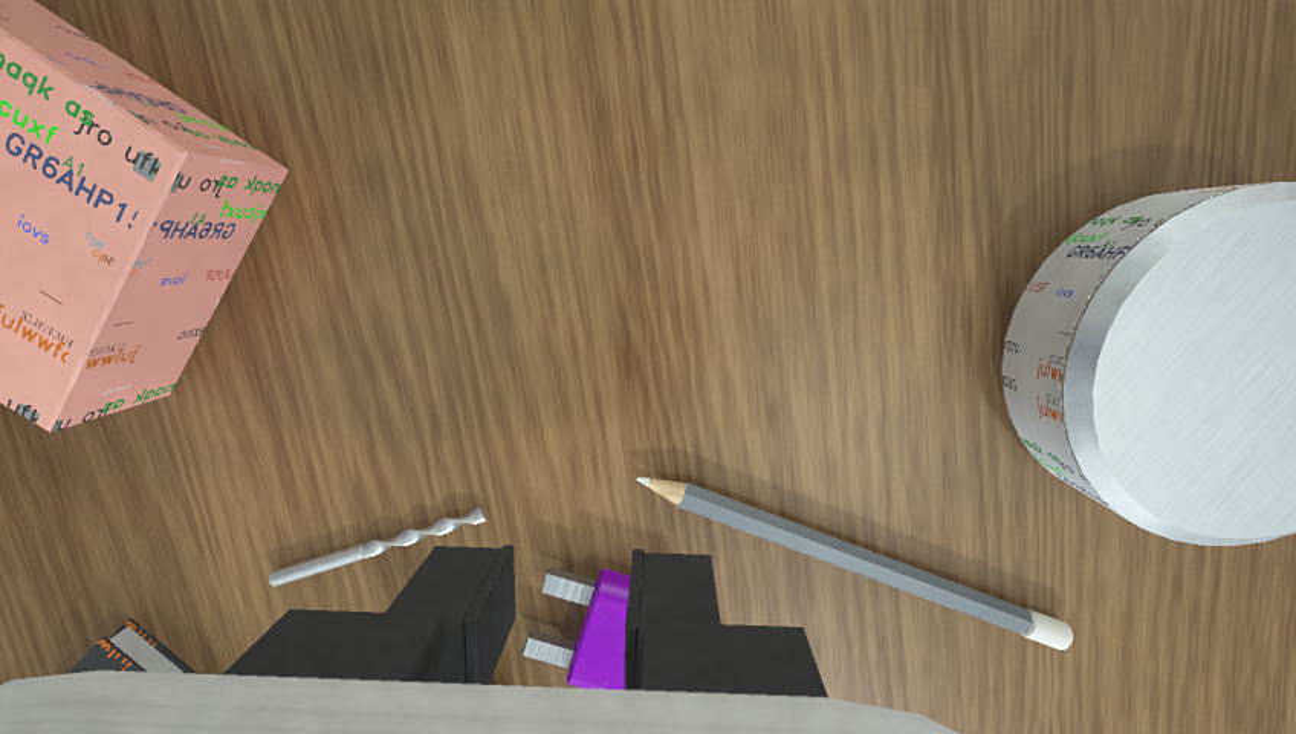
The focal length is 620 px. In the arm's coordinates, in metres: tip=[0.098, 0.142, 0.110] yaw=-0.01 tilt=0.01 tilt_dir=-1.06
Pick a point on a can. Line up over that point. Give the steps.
Can: at (1168, 363)
Spot straight below the gripper: (604, 466)
Error right in the picture ~ 0.128 m
Error up in the picture ~ 0.041 m
Picture right, in the arm's axes = (cos(yaw), sin(yaw)) = (cos(-0.01), sin(-0.01)) = (1.000, -0.010)
Picture up, in the arm's axes = (-sin(yaw), cos(yaw)) = (0.010, 1.000)
Move = error right * picture right + error up * picture up = 0.128 * (1.000, -0.010) + 0.041 * (0.010, 1.000) = (0.128, 0.040) m
New position = tip + move = (0.098, 0.142) + (0.128, 0.040) = (0.226, 0.182) m
Distance to move = sqrt(0.128**2 + 0.040**2) = 0.134 m
Lined up before the move (within 0.02 m)? 0.134 >= 0.02, so no
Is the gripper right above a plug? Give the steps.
Plug: at (598, 632)
Spot straight below the gripper: (604, 466)
Error right in the picture ~ -0.001 m
Error up in the picture ~ -0.045 m
Picture right, in the arm's axes = (cos(yaw), sin(yaw)) = (cos(-0.01), sin(-0.01)) = (1.000, -0.010)
Picture up, in the arm's axes = (-sin(yaw), cos(yaw)) = (0.010, 1.000)
Move = error right * picture right + error up * picture up = -0.001 * (1.000, -0.010) + (-0.045) * (0.010, 1.000) = (-0.001, -0.045) m
New position = tip + move = (0.098, 0.142) + (-0.001, -0.045) = (0.097, 0.097) m
Distance to move = sqrt((-0.001)**2 + (-0.045)**2) = 0.045 m
Lined up (within 0.02 m)? 0.045 >= 0.02, so no
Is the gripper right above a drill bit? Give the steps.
Drill bit: at (370, 548)
Spot straight below the gripper: (604, 466)
Error right in the picture ~ -0.071 m
Error up in the picture ~ -0.027 m
Picture right, in the arm's axes = (cos(yaw), sin(yaw)) = (cos(-0.01), sin(-0.01)) = (1.000, -0.010)
Picture up, in the arm's axes = (-sin(yaw), cos(yaw)) = (0.010, 1.000)
Move = error right * picture right + error up * picture up = -0.071 * (1.000, -0.010) + (-0.027) * (0.010, 1.000) = (-0.071, -0.026) m
New position = tip + move = (0.098, 0.142) + (-0.071, -0.026) = (0.027, 0.116) m
Distance to move = sqrt((-0.071)**2 + (-0.026)**2) = 0.076 m
Lined up (within 0.02 m)? 0.076 >= 0.02, so no
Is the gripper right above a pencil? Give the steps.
Pencil: at (864, 561)
Spot straight below the gripper: (604, 466)
Error right in the picture ~ 0.075 m
Error up in the picture ~ -0.023 m
Picture right, in the arm's axes = (cos(yaw), sin(yaw)) = (cos(-0.01), sin(-0.01)) = (1.000, -0.010)
Picture up, in the arm's axes = (-sin(yaw), cos(yaw)) = (0.010, 1.000)
Move = error right * picture right + error up * picture up = 0.075 * (1.000, -0.010) + (-0.023) * (0.010, 1.000) = (0.075, -0.024) m
New position = tip + move = (0.098, 0.142) + (0.075, -0.024) = (0.173, 0.118) m
Distance to move = sqrt(0.075**2 + (-0.024)**2) = 0.079 m
Lined up (within 0.02 m)? 0.079 >= 0.02, so no
